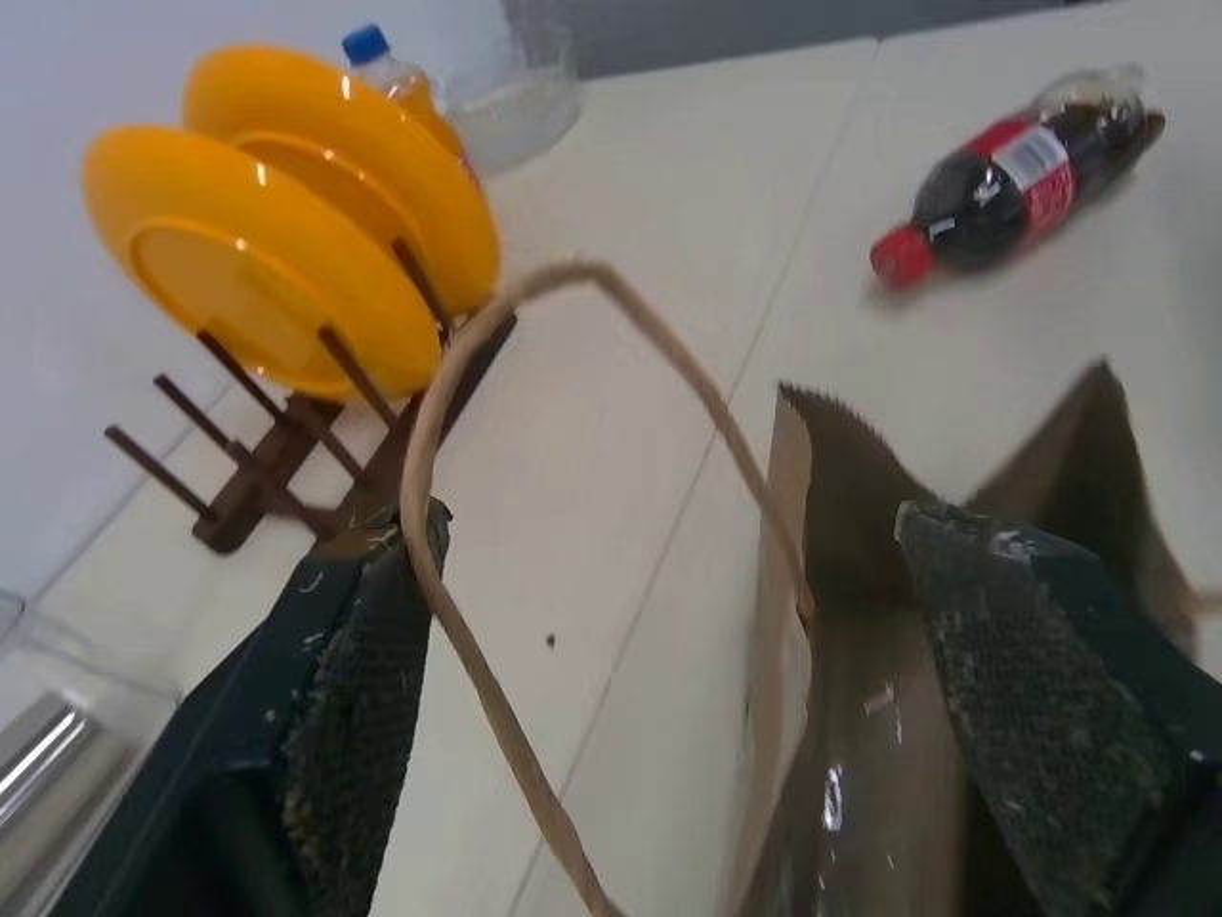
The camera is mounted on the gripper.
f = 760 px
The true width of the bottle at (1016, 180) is 2 inches.
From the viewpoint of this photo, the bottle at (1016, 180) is 14 inches away.
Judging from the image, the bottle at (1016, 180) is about 6 inches long.
